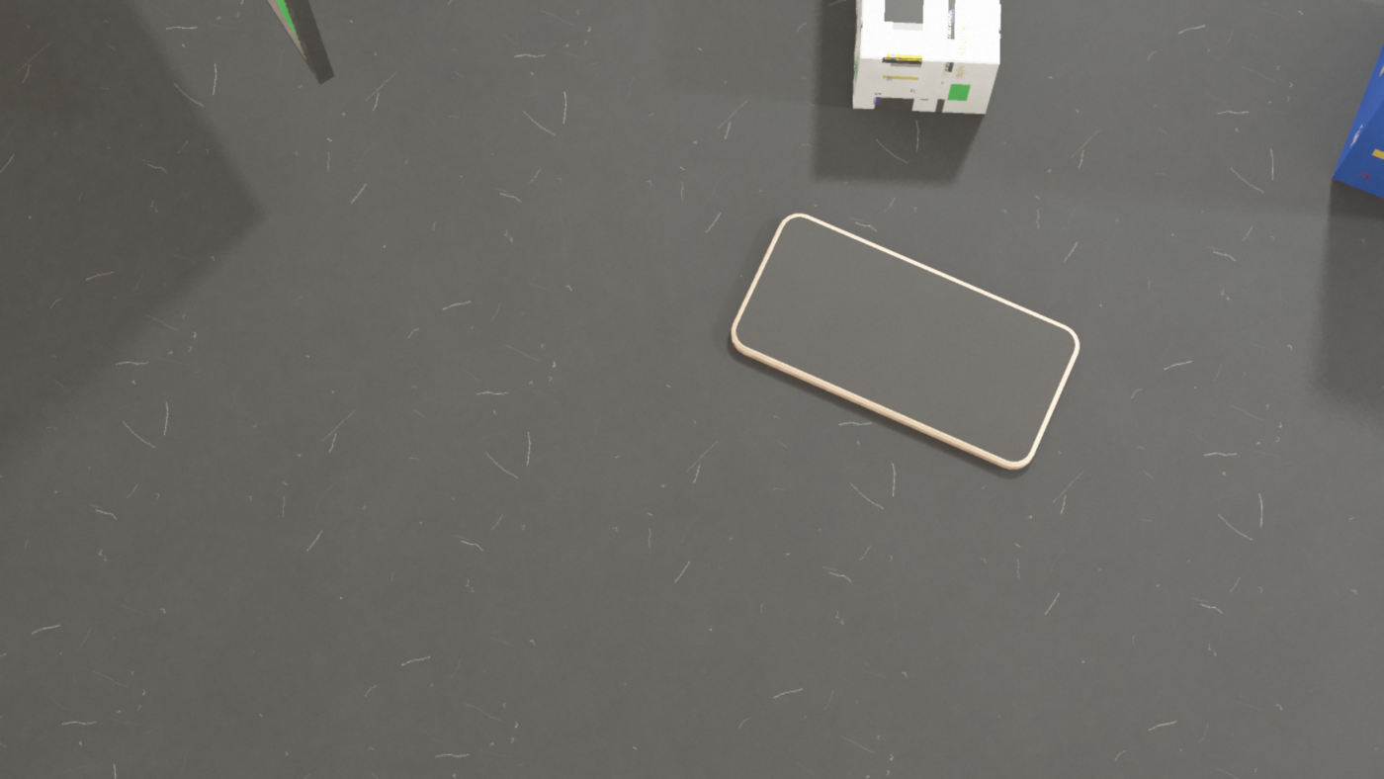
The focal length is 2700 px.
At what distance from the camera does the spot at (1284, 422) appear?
The spot at (1284, 422) sits about 1.32 metres away.
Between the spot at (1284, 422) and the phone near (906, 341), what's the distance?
It's about 0.19 metres.
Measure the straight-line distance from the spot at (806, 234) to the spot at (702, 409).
About 0.10 metres, straight-line.
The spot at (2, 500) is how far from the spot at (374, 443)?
~0.18 metres
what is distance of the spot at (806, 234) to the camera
1.34 metres or so.
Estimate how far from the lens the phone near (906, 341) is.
1.32 metres or so.
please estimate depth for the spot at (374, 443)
It's 1.32 metres away.
